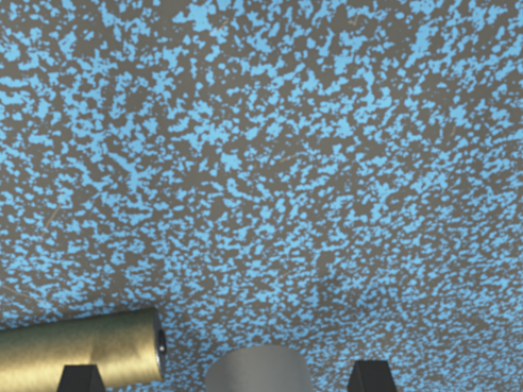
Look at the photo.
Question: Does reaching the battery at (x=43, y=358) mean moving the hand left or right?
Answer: Hmm, left.

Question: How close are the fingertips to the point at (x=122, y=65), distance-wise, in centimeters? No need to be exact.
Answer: Something like 8 centimeters.

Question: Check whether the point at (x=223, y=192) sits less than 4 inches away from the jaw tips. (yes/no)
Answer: Yes.

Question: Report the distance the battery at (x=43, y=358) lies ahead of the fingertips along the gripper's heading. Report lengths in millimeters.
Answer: Looks like 9 millimeters.

